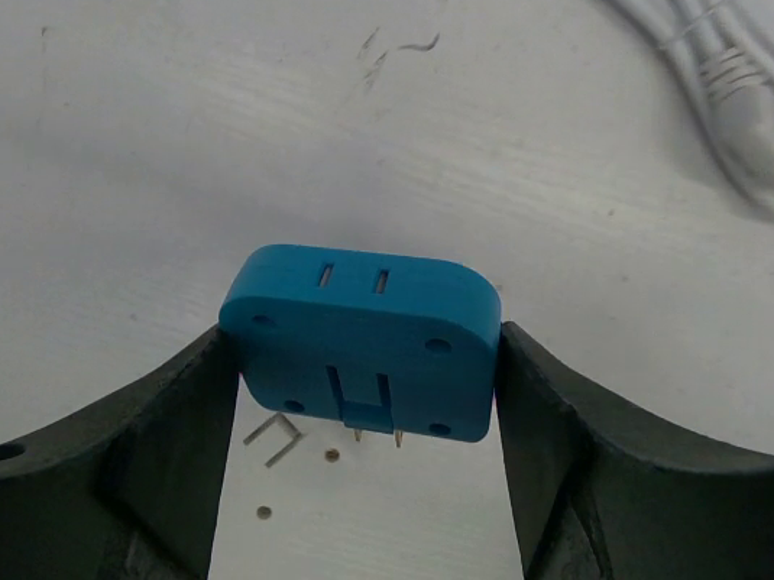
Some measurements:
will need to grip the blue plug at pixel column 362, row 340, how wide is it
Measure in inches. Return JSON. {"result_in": 2.5}
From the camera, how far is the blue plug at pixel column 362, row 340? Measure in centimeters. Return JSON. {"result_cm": 12.3}
